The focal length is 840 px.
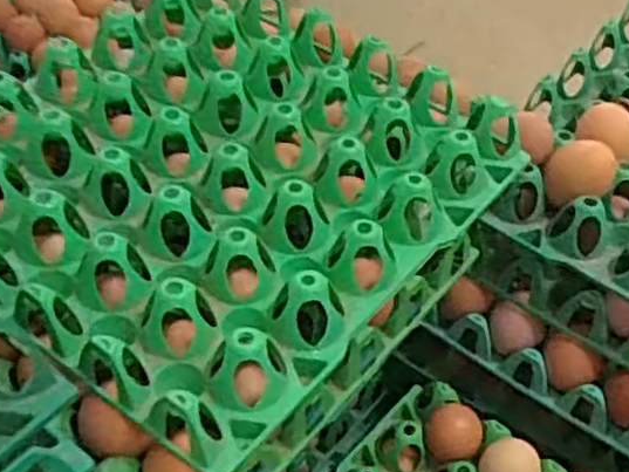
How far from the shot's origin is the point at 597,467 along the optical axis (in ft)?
1.89

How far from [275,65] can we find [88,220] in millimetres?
168

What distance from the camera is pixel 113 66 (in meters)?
0.56

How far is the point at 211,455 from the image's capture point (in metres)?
0.37

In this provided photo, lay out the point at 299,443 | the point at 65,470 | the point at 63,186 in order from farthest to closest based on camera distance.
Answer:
the point at 63,186, the point at 299,443, the point at 65,470

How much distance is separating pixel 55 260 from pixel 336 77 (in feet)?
0.64

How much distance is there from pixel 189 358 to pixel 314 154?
6.15 inches

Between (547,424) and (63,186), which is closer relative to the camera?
(63,186)

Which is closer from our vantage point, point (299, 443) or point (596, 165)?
point (299, 443)

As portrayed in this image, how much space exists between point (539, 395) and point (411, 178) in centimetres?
20.3

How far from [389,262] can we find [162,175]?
0.15 meters

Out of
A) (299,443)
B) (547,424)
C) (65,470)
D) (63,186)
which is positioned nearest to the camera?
(65,470)

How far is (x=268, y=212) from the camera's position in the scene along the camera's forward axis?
485 mm

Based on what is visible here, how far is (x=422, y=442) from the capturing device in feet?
1.82

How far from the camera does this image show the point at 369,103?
0.55m

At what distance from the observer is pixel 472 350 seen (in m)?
0.60

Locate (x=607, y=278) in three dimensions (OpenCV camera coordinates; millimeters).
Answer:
(179, 26, 504)

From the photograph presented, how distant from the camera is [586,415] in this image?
54.8 centimetres

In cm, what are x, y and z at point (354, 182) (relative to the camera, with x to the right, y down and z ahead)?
(2.3, -3.1, 49.3)

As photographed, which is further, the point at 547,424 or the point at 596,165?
the point at 547,424

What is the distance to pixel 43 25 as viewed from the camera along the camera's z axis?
916mm

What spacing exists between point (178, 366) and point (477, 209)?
195 millimetres

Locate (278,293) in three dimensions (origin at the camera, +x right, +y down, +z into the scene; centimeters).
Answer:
(-1.9, 3.0, 43.8)
